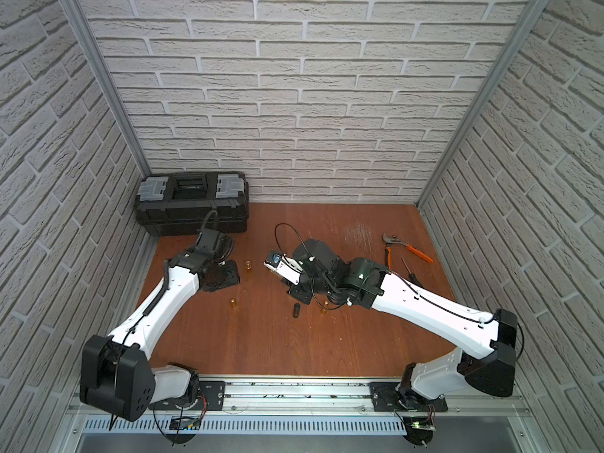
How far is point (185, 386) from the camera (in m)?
0.634
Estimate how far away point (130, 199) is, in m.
1.023
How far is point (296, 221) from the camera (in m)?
1.171
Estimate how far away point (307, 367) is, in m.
0.809
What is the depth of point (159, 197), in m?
0.996
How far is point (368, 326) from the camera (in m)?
0.891
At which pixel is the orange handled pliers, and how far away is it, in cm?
(393, 240), 108.7 cm
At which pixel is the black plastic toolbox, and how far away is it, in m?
(176, 202), 0.990 m
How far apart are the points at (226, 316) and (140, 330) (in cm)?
48.2
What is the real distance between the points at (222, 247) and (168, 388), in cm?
31.9
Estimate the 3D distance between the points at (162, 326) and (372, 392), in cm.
61.3
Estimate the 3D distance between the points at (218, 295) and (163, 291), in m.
0.470
